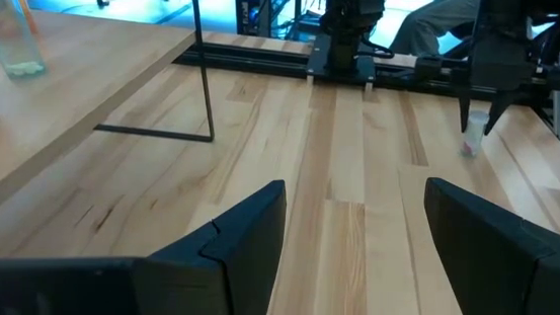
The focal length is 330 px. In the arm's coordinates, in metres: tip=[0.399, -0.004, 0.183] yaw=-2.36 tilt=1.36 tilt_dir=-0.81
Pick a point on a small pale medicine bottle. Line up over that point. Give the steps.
Small pale medicine bottle: at (471, 144)
Spot straight below the gripper: below the picture
Error right in the picture ≈ 0.212 m
Error up in the picture ≈ 0.298 m
Picture right, in the arm's axes = (cos(yaw), sin(yaw)) = (cos(-2.36), sin(-2.36)) = (-0.710, -0.704)
Picture up, in the arm's axes = (-sin(yaw), cos(yaw)) = (0.704, -0.710)
Move = error right × picture right + error up × picture up = 0.212 × (-0.710, -0.704) + 0.298 × (0.704, -0.710) = (0.059, -0.361) m
New position = tip + move = (0.399, -0.004) + (0.059, -0.361) = (0.458, -0.365) m
Length of the move = √(0.059² + (-0.361)²) = 0.366 m
Already lined up (within 0.02 m)? 0.366 ≥ 0.02, so no
